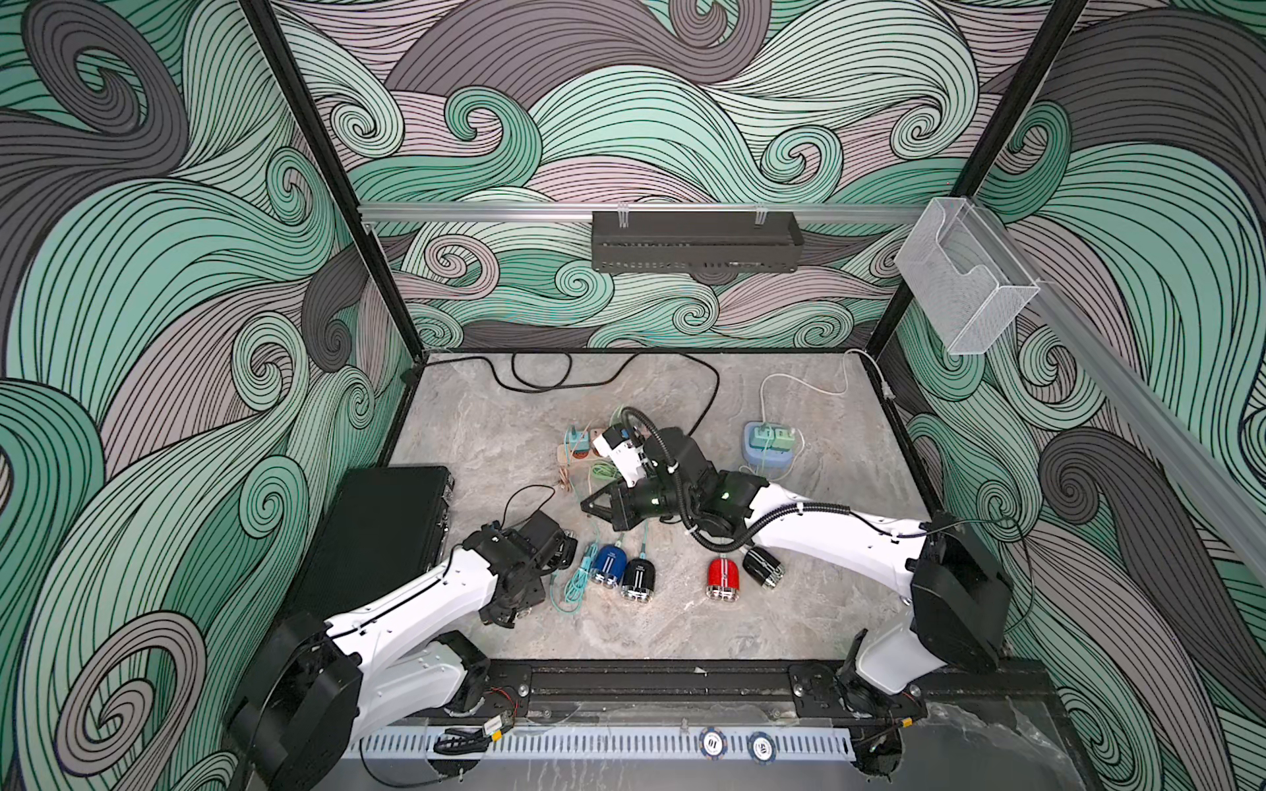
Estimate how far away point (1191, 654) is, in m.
0.578
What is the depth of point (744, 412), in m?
1.115
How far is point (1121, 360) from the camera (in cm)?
65.0
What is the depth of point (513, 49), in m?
0.777
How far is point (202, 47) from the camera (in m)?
0.644
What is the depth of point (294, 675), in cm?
46.0
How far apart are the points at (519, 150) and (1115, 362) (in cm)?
98.2
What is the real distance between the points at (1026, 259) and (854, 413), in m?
0.438
